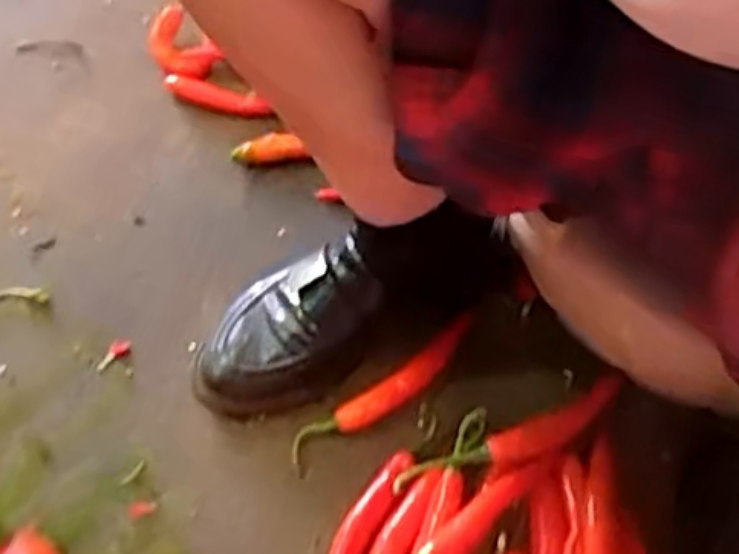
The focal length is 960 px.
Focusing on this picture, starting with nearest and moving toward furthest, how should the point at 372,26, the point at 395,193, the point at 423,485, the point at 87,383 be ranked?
the point at 372,26, the point at 395,193, the point at 423,485, the point at 87,383

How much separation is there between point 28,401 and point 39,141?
0.833 feet

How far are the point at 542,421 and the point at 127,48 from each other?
0.523 meters

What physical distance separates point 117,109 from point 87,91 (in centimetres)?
3.5

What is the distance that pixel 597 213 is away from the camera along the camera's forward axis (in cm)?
56.2

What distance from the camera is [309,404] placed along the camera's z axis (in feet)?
2.203

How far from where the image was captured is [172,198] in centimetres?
79.4

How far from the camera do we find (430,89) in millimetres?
387

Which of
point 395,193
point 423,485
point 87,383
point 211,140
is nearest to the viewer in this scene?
point 395,193

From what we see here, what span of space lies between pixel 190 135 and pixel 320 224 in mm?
150

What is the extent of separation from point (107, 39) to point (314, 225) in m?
0.294

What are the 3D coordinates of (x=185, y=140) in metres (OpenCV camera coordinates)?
(-0.156, -0.117, 0.828)

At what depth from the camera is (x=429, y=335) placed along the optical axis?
0.691 m

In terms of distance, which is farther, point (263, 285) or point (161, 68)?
point (161, 68)

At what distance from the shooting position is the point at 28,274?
747mm

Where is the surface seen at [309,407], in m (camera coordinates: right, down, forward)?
(-0.041, 0.091, 0.671)

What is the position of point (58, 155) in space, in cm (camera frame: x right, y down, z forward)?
(-26.0, -10.2, 81.9)

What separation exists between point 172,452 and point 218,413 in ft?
0.129

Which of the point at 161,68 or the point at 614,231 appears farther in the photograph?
the point at 161,68

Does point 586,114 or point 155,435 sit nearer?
point 586,114

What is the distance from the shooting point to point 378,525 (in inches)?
24.14

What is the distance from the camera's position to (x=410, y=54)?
1.267 feet

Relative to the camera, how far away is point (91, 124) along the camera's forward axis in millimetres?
842
